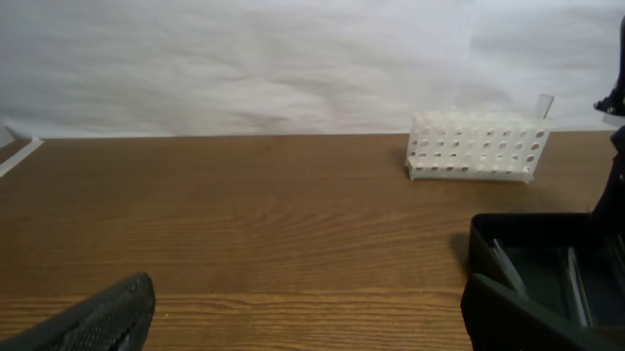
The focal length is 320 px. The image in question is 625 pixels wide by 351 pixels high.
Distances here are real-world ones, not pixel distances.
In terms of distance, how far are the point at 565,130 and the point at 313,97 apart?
519mm

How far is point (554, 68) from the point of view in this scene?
1.891 feet

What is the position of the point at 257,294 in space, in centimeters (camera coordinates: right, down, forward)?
(-4.7, 11.4, 30.3)

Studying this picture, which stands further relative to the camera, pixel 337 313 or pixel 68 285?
pixel 68 285

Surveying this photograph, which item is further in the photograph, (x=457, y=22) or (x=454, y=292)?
(x=457, y=22)

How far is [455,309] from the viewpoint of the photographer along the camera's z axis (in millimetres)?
285

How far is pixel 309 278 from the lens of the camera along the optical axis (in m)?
0.32

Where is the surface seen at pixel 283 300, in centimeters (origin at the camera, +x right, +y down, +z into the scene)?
(-2.2, 11.6, 29.6)

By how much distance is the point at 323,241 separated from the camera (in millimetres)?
366

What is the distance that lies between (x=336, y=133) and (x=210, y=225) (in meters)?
0.34

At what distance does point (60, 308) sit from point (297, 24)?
19.78 inches

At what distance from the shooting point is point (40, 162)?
543 mm

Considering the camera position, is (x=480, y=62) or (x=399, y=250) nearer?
(x=399, y=250)

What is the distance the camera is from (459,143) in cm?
45.0

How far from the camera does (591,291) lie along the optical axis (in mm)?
298

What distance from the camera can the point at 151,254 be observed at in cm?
35.0

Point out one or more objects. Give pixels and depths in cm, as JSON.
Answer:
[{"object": "rack", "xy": [476, 146], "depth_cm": 45.1}, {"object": "tray", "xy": [508, 234], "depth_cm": 34.1}]

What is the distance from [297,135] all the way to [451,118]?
0.29 m
